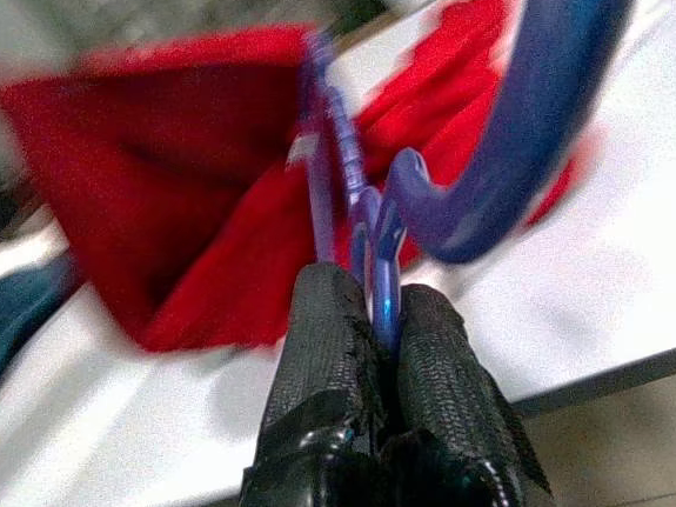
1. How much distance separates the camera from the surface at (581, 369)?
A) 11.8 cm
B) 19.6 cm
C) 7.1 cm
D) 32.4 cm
B) 19.6 cm
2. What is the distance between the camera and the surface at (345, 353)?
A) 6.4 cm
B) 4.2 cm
A) 6.4 cm
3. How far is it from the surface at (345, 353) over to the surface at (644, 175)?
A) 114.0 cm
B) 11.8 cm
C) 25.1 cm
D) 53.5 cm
C) 25.1 cm
